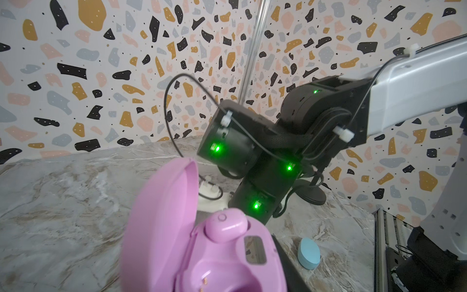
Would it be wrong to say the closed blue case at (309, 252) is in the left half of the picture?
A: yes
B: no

A

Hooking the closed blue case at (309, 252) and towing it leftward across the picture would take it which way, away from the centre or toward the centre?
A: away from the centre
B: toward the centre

B

